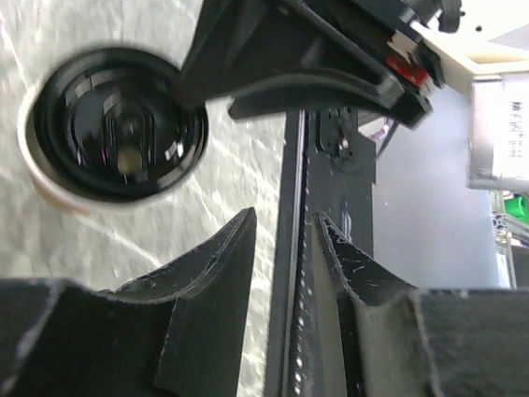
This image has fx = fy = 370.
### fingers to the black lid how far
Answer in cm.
12.8

